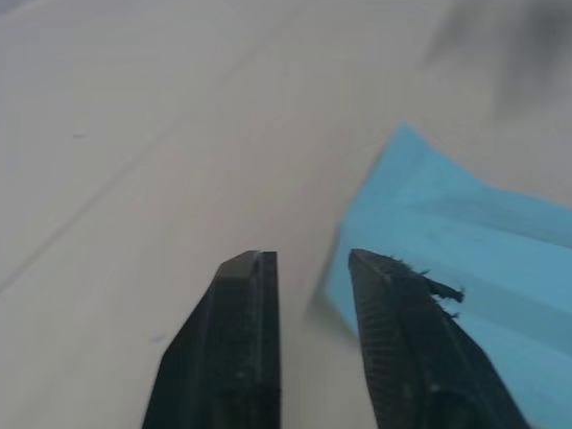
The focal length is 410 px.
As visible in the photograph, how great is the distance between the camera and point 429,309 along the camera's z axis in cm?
7.0

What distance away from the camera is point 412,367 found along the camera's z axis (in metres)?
0.06

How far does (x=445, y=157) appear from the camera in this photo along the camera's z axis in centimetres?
25.4

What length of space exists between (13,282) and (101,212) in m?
0.06

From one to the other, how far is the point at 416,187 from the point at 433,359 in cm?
18.8

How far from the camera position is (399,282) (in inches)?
2.94

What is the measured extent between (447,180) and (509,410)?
199 mm

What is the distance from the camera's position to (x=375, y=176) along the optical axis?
9.57 inches

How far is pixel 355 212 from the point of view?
0.743ft

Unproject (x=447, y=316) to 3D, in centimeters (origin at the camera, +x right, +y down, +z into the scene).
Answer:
(2.8, 1.8, 7.1)

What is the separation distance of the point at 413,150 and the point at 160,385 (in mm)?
227

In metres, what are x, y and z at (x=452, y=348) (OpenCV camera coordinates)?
(0.026, 0.021, 0.064)

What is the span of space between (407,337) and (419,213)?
0.564 feet

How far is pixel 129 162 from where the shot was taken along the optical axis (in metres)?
0.25

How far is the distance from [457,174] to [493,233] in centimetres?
4.2

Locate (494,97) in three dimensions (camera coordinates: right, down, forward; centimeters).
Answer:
(14.7, -8.2, 29.4)

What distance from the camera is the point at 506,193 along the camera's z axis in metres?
0.24

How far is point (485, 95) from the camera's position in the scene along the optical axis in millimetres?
296
